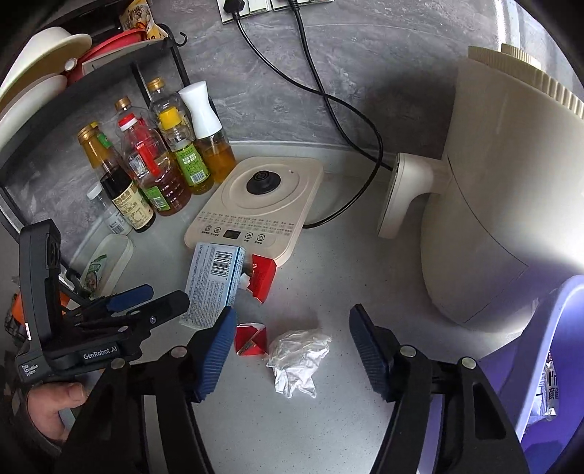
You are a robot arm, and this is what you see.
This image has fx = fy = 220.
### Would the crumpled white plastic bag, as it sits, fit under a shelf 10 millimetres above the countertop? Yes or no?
no

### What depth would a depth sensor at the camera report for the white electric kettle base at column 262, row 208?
318 millimetres

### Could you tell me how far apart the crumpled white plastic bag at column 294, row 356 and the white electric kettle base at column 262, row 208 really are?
208 millimetres

